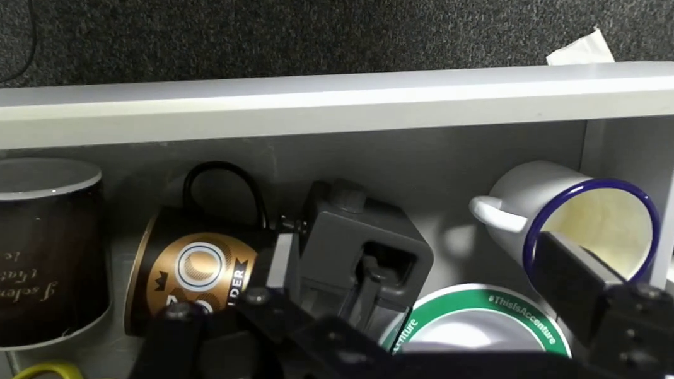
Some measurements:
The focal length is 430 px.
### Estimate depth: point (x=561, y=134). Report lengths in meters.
0.345 m

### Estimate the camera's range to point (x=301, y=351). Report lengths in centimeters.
8.9 cm

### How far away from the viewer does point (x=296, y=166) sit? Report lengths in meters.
0.321 m

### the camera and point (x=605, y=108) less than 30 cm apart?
yes

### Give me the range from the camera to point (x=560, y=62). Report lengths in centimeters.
103.7 cm

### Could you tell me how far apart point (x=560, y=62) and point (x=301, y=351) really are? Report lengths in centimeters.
114.0 cm

